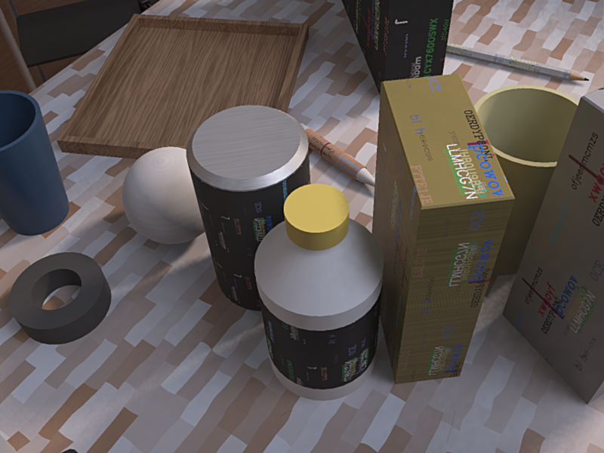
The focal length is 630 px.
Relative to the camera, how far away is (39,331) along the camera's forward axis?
1.285ft

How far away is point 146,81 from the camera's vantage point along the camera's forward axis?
0.57 meters

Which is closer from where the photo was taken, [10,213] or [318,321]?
[318,321]

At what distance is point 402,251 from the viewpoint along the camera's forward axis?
304 mm

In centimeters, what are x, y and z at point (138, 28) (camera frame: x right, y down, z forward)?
(-16.1, -19.5, 62.5)

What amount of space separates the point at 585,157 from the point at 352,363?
6.20 inches

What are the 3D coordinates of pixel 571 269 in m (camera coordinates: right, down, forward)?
(0.138, 0.022, 0.324)

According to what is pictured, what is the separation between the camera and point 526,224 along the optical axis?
374 mm

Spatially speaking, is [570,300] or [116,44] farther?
[116,44]

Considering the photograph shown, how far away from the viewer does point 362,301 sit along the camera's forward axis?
0.999 ft

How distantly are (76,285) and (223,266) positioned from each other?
0.12 meters

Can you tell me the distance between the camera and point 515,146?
402 millimetres

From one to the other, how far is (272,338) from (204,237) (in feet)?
0.45

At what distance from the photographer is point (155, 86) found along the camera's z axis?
567 millimetres

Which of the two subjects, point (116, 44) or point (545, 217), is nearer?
point (545, 217)

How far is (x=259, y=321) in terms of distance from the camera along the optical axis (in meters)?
0.41

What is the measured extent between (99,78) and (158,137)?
93mm

